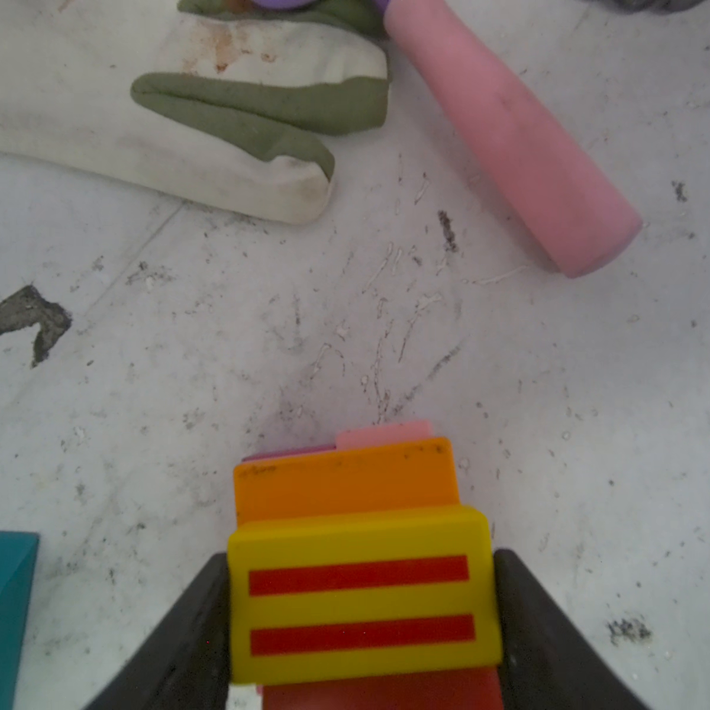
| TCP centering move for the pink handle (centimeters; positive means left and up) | [-5, +9] |
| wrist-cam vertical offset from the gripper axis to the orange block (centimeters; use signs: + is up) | +1 |
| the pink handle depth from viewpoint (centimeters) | 12 |
